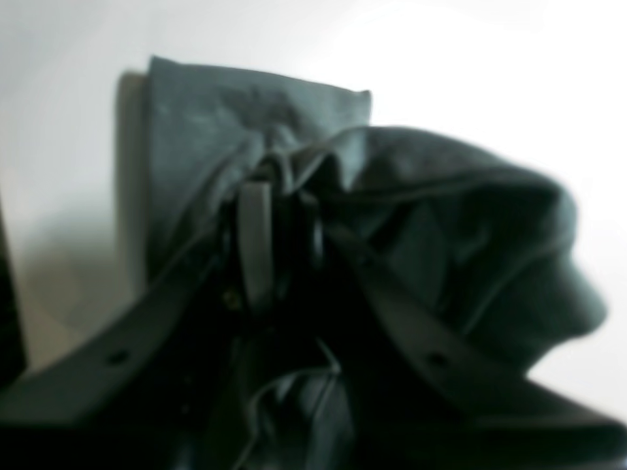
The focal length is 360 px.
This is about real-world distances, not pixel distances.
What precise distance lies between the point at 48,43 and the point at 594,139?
14.23 inches

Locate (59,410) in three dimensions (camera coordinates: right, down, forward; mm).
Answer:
(-34, 23, 44)

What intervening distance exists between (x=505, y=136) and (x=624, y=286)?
0.631 feet

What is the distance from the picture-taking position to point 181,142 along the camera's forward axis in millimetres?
156

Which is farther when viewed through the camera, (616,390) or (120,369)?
(616,390)

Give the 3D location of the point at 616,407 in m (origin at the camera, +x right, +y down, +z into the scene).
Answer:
(0.281, 0.161, 0.356)

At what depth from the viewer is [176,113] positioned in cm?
15.7

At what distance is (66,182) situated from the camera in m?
0.160

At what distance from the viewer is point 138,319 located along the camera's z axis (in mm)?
65

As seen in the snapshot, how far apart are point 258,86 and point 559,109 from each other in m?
0.227

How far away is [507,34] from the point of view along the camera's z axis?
246 mm

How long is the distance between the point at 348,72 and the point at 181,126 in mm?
104

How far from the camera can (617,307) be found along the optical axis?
33.3 cm

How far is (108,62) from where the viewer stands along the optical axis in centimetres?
16.2

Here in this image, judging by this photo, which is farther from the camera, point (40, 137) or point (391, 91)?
point (391, 91)

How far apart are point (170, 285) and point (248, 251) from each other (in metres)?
0.023

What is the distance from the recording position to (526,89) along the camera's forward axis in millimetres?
258

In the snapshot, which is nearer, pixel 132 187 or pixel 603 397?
pixel 132 187

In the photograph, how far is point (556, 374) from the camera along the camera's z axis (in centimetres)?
31.4

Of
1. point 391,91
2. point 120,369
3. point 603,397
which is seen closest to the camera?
point 120,369

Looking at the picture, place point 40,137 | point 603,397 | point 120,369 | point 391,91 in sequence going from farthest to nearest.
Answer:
point 603,397
point 391,91
point 40,137
point 120,369

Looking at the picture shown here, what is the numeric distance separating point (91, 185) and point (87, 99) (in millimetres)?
40

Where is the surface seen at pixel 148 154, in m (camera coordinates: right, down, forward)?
(-0.075, -0.037, 0.156)
